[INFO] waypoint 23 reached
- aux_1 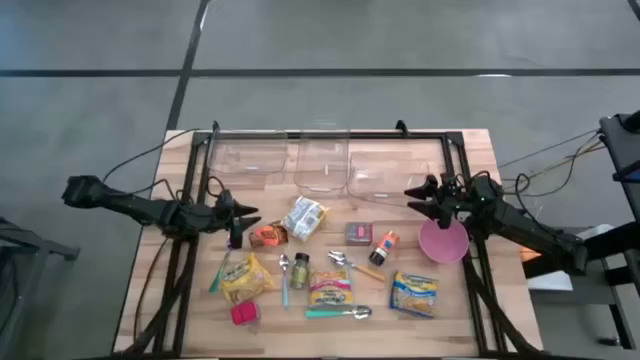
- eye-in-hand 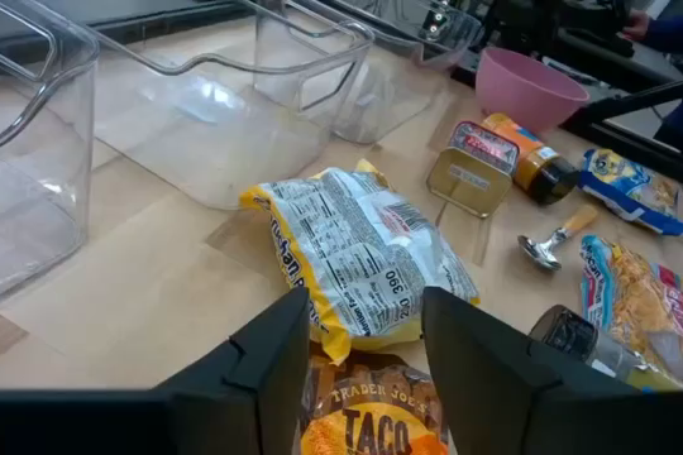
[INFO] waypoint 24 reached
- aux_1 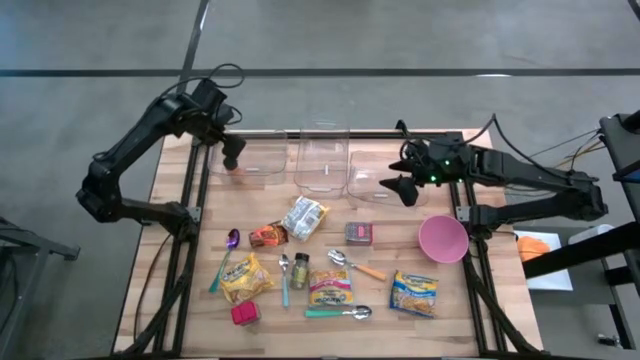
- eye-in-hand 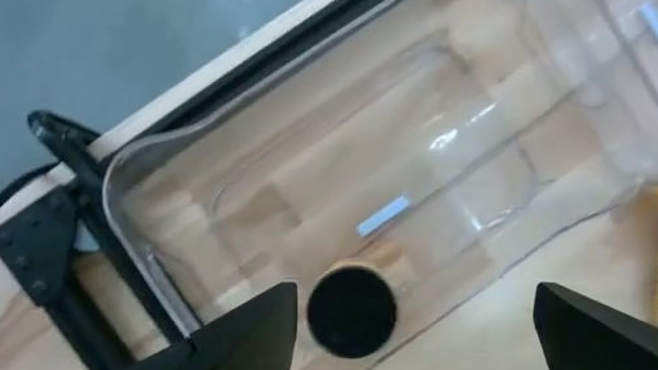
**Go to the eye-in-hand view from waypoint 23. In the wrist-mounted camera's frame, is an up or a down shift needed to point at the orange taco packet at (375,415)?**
down

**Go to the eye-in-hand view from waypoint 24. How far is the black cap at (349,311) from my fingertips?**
10.7 centimeters

